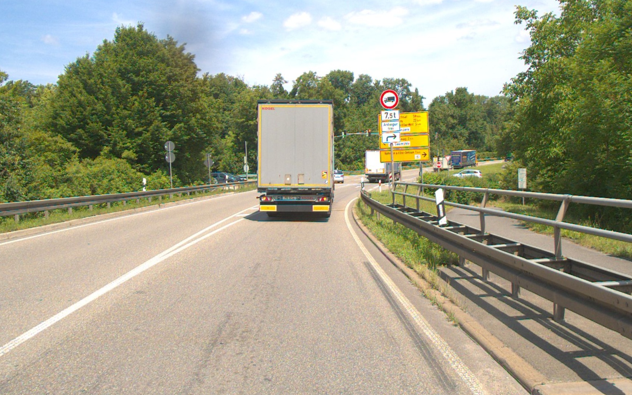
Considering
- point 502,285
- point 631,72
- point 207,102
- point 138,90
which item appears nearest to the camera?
point 502,285

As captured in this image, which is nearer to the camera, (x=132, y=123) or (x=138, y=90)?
(x=132, y=123)

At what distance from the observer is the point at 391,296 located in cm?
854

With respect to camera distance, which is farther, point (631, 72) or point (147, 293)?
point (631, 72)

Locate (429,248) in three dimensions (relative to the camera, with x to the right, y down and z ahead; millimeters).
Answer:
(1913, 813, 11023)

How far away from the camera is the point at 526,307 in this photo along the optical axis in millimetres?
7141

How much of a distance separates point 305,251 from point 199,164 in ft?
129

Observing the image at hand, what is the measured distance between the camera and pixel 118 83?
3959 cm

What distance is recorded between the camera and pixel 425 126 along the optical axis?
39.3m

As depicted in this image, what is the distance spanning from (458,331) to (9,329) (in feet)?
14.8

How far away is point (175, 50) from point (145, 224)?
1118 inches

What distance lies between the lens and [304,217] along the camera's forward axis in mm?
24134

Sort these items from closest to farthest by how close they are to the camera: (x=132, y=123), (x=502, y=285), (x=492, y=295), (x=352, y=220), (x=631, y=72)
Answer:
(x=492, y=295), (x=502, y=285), (x=631, y=72), (x=352, y=220), (x=132, y=123)

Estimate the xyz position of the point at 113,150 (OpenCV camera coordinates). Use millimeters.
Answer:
(-12742, -2794, 40723)

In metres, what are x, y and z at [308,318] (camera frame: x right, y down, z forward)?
(-0.08, 1.26, 7.14)

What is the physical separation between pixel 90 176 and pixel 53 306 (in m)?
24.1

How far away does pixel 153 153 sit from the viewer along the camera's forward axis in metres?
42.1

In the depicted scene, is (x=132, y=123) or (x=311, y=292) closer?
(x=311, y=292)

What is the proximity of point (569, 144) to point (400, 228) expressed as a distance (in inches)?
243

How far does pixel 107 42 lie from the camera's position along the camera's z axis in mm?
44219

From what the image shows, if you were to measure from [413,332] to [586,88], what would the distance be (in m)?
11.6

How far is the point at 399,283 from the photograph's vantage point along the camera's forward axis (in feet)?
31.2

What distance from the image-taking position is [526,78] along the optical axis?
72.4 ft
